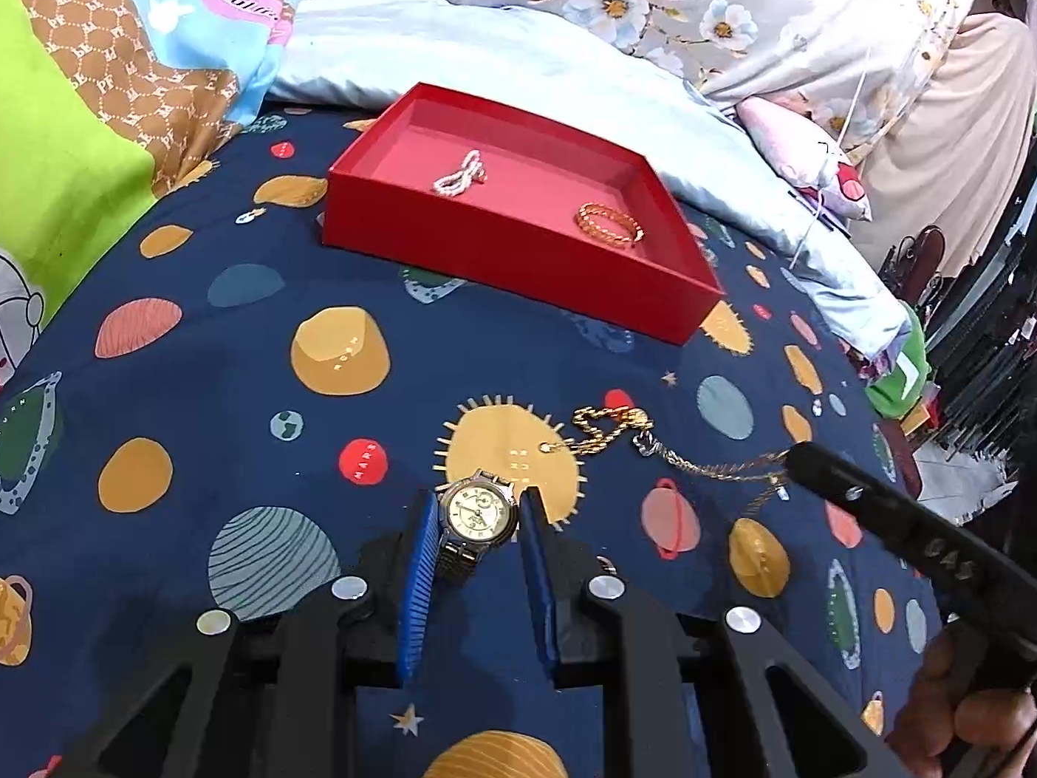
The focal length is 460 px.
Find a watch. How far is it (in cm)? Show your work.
Position in the image: (477, 508)
Edges: (476, 566), (480, 471)
Apparent size = sqrt((480 - 476)^2 + (566 - 471)^2) = 95 px
Real size ≈ 2.8 cm
Depth = focal length * real size / apparent size = 460 * 2.8 / 95 = 13.6 cm
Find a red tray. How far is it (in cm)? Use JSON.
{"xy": [510, 235], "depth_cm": 23.2}
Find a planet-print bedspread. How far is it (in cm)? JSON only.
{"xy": [239, 401], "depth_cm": 17.3}
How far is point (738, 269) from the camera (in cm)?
41.9
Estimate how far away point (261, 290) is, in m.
0.212
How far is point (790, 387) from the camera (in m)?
0.307
